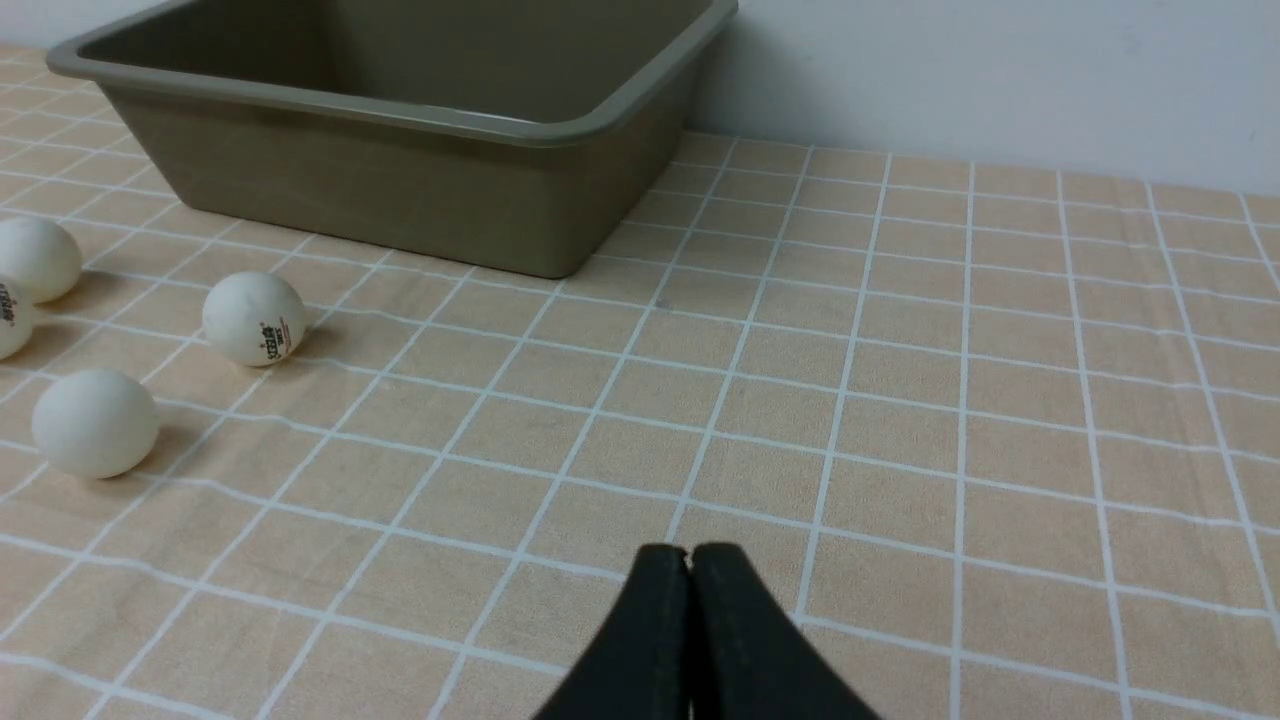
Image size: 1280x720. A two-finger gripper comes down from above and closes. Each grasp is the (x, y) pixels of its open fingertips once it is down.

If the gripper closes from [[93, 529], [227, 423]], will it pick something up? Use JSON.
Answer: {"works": false, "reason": "misses"}

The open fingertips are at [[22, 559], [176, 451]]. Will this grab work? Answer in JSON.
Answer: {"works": false, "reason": "slips"}

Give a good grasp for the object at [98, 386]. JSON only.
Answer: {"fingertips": [[19, 486], [194, 414]]}

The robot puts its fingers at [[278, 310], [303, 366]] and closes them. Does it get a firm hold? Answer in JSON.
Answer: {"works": true}

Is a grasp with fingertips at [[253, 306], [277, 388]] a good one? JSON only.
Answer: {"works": true}

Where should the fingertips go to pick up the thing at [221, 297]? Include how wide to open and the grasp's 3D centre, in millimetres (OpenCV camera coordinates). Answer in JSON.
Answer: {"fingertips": [[195, 383], [332, 311]], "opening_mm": 66, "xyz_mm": [-168, -13, 390]}

